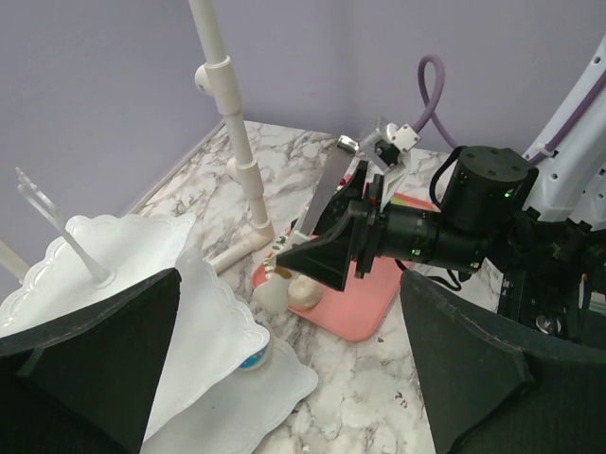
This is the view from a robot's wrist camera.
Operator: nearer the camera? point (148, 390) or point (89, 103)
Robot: Point (148, 390).
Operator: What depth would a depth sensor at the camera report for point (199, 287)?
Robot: ~0.459 metres.
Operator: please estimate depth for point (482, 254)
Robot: ~0.358 metres.
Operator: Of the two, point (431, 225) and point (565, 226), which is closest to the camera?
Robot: Point (431, 225).
